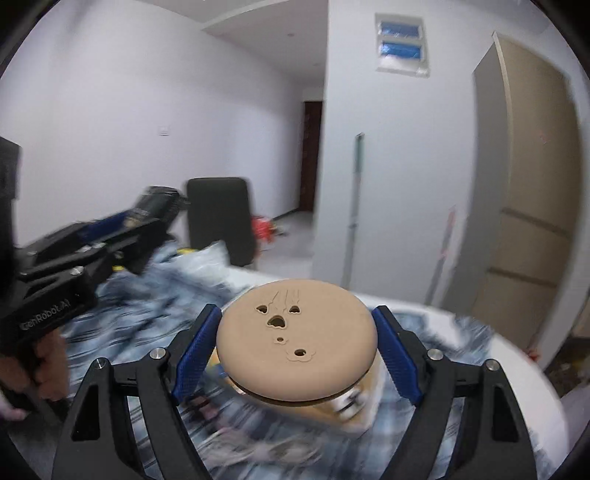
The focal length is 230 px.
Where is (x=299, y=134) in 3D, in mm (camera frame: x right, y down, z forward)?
(103, -2064, 3824)

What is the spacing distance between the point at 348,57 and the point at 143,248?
1.54 metres

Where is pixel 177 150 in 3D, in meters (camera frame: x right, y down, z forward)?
(-1.009, -0.834, 1.645)

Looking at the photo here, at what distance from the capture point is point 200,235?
107.3 centimetres

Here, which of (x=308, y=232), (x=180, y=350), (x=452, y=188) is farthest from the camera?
(x=308, y=232)

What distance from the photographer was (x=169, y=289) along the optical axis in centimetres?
35.3

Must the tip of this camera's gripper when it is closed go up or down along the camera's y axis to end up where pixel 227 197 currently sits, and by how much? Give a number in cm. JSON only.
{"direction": "up", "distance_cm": 27.4}

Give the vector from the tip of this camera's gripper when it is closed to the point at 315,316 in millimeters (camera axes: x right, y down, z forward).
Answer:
(9, -3, -24)

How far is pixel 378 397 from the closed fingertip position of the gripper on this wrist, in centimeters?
16.7

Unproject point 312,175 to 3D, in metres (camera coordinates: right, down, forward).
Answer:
(0.339, -1.303, 4.016)

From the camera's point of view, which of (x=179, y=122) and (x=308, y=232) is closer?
(x=179, y=122)

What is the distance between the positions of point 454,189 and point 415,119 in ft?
1.50

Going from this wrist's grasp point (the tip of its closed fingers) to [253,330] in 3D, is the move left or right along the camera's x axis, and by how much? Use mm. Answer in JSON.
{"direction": "left", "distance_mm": 20}

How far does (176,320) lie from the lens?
326 millimetres

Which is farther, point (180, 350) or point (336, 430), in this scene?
point (336, 430)

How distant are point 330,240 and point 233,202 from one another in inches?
26.56

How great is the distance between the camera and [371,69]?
993 millimetres

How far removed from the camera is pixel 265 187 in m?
3.17

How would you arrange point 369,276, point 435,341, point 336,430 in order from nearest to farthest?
point 336,430 → point 435,341 → point 369,276

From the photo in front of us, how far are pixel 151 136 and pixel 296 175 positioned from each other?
2.97 metres

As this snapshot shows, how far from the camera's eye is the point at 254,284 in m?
0.48

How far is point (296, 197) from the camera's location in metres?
4.25

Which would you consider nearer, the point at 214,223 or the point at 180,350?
the point at 180,350

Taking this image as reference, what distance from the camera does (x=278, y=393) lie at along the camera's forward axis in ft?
0.25

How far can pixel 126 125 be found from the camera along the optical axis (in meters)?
1.12

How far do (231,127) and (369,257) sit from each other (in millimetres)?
1993

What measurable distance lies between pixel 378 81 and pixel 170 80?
1.61 m
